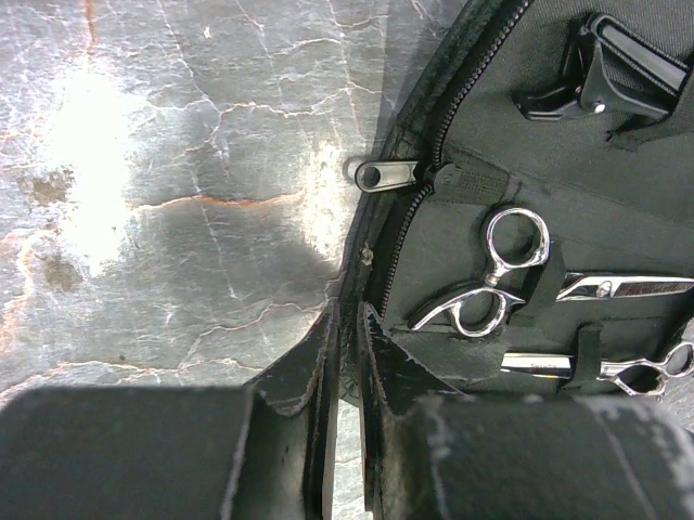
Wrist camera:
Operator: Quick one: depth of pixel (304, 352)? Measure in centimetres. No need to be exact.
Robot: around 10 cm
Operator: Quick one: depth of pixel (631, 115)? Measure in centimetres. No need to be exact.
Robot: around 15 cm
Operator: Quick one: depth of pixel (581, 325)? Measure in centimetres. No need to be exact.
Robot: around 20 cm
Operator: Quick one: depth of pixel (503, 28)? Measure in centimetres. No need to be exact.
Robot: around 13 cm
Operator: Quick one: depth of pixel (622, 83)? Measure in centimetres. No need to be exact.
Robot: around 14 cm
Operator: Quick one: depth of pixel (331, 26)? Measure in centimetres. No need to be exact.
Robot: around 13 cm
